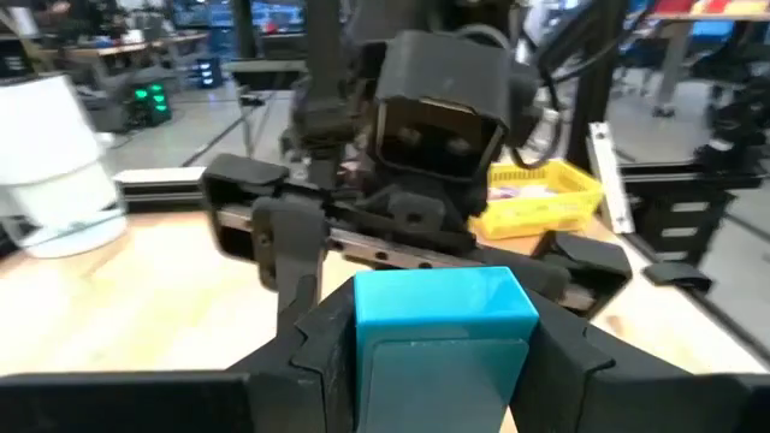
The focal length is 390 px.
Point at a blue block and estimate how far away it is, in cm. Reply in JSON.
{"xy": [445, 319], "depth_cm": 7.3}
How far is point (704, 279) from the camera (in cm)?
37.1
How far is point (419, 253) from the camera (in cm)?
17.1
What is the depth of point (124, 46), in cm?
383.9
